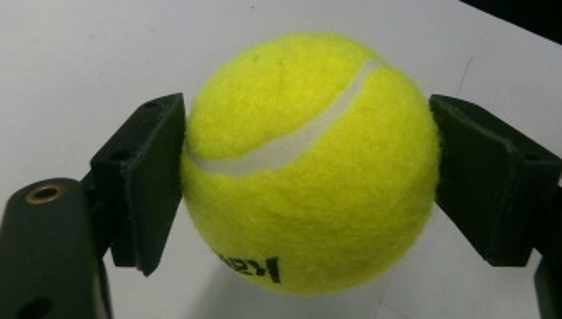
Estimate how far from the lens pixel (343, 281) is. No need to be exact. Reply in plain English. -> Its depth is about 8cm.
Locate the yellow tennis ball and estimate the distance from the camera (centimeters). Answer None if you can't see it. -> (311, 166), 6cm
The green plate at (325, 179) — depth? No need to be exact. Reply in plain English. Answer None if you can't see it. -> None
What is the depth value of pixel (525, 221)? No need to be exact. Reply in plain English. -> That's 8cm.
